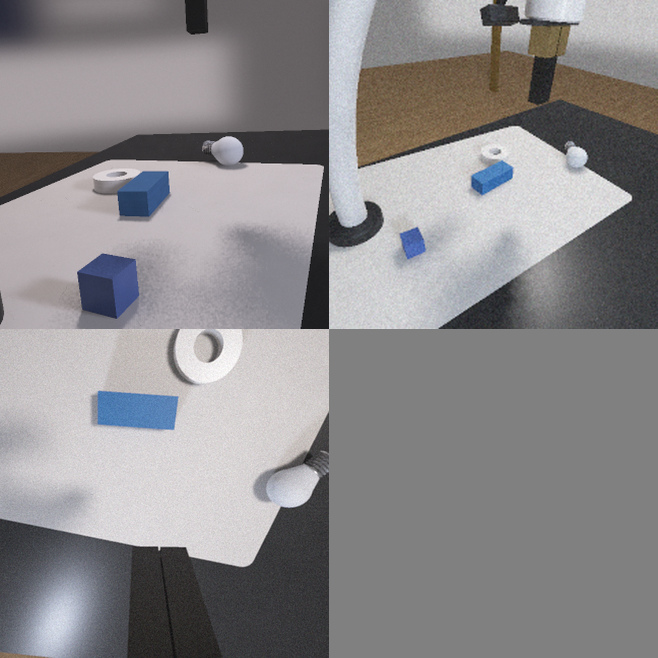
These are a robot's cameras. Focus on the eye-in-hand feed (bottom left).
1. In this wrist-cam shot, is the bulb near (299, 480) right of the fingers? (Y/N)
Y
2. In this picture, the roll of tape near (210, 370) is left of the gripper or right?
Right.
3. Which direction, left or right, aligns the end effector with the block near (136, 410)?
Confirmed: left.
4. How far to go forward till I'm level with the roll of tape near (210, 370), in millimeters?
Roughly 183 millimeters.
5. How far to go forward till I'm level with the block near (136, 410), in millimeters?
The block near (136, 410) is 173 millimeters ahead.
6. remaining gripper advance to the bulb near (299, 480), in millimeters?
About 155 millimeters, forward only.
